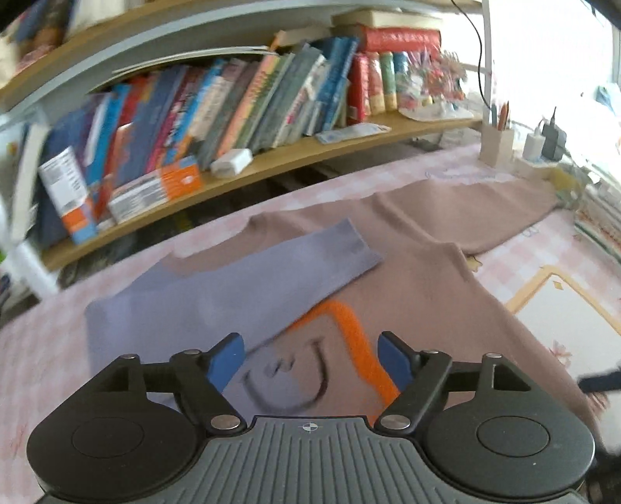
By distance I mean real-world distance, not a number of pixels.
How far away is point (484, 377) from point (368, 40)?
55.8 centimetres

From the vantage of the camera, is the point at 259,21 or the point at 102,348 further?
the point at 259,21

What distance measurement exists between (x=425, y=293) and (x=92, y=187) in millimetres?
485

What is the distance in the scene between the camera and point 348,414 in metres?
0.176

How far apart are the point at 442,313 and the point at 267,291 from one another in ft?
0.513

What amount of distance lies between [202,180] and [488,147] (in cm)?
48.8

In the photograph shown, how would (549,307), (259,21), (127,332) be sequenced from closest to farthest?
(549,307)
(127,332)
(259,21)

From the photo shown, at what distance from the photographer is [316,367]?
20.5cm

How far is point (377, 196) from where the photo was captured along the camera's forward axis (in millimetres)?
356

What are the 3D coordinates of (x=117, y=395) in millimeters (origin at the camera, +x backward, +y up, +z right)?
(-61, -35, -53)

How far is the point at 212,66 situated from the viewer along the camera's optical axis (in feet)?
1.084

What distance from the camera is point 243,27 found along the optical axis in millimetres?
405

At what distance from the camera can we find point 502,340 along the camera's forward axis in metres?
0.191

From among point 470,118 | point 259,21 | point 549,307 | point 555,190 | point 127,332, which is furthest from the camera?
point 470,118

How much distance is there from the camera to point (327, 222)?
0.334 meters

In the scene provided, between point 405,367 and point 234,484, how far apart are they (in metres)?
0.080

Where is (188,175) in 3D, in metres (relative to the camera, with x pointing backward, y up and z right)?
(-0.377, 0.132, -0.177)

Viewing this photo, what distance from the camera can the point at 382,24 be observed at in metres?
0.369

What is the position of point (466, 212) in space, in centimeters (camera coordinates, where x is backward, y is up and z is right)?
(-31.9, 6.8, 19.2)

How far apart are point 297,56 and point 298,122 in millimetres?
118

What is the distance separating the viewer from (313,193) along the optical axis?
0.408 meters

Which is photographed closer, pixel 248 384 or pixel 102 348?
pixel 248 384

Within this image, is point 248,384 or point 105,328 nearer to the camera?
point 248,384
